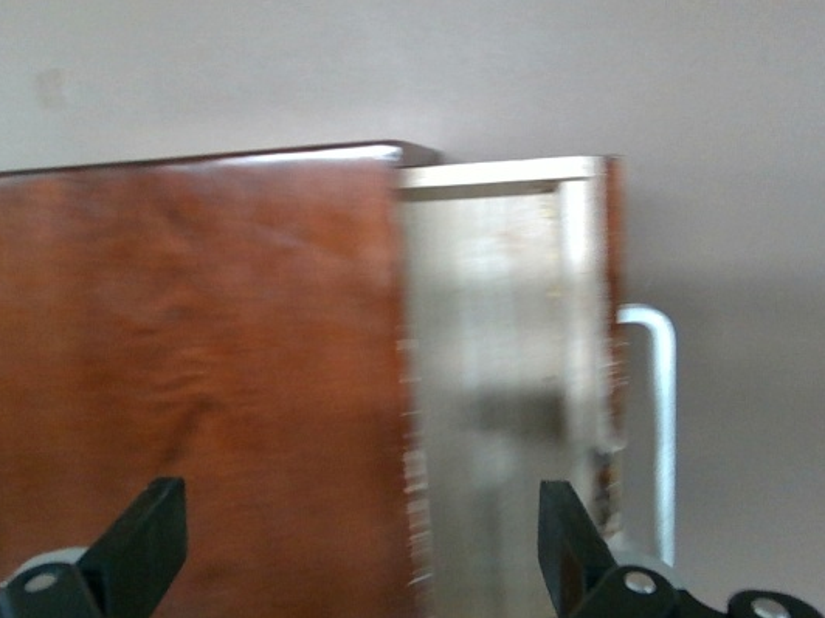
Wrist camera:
Say whether the arm needs to shift left or right to align with the handle at column 666, row 403.
(a) left
(b) right
(b) right
How far sideways must you move the gripper to be aligned with the drawer at column 498, row 353?
(a) 6.4 cm right
(b) 6.4 cm left
(a) 6.4 cm right
How much distance separates the camera from the handle at column 666, row 403?
(a) 64.6 cm
(b) 45.8 cm
(b) 45.8 cm
